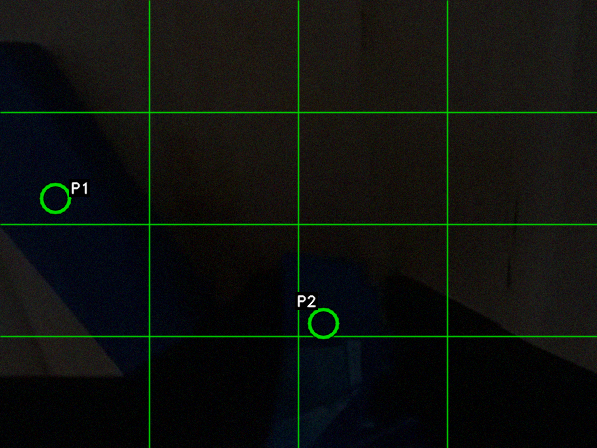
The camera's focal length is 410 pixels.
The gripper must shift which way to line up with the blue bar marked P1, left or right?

left

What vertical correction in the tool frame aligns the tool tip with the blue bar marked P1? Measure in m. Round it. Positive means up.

+0.03

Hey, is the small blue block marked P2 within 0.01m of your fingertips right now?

No.

